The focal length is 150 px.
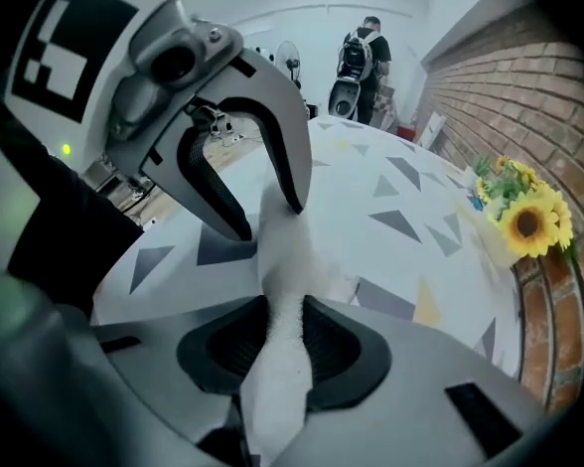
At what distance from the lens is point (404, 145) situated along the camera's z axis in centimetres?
34.6

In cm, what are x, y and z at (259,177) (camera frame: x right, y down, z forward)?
(-5.1, -8.8, 22.4)

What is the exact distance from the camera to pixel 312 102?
2159mm

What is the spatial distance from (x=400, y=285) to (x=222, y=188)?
0.622 ft

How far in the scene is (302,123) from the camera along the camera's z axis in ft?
0.25

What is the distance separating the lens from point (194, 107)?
0.194 feet

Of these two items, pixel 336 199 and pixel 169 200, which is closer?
pixel 336 199

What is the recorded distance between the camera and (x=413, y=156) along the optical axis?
0.31 m

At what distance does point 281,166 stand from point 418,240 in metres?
0.20

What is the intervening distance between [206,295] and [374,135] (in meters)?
0.53

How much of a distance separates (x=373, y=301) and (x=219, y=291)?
14.5cm

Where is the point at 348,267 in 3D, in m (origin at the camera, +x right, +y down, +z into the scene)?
(0.057, 0.035, 0.146)

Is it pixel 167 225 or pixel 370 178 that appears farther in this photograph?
pixel 370 178

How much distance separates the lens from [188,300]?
0.395 ft

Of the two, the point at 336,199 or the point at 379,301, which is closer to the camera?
the point at 379,301

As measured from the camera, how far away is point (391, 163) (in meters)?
0.27

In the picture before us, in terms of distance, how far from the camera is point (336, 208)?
19.1cm

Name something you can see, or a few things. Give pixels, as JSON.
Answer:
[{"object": "person", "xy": [381, 50]}]
